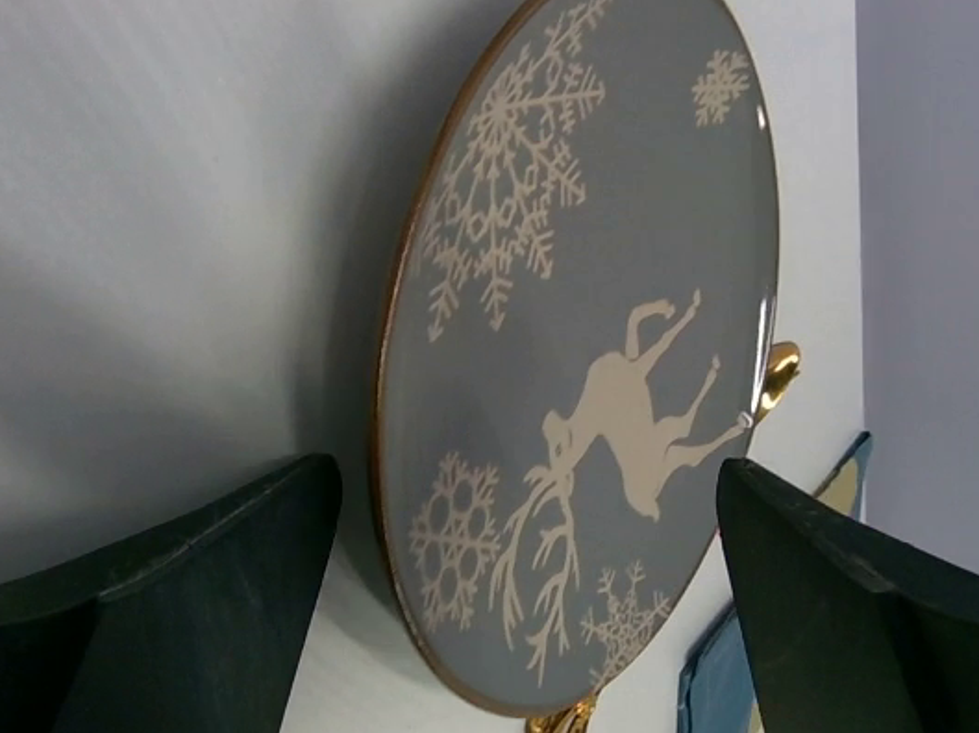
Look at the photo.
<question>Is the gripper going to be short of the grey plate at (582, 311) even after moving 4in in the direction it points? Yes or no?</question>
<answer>No</answer>
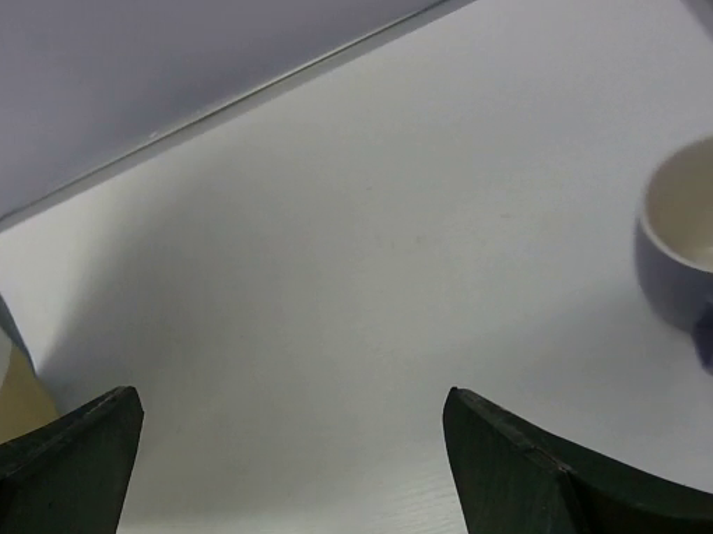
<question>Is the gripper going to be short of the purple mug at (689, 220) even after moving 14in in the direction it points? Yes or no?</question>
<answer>No</answer>
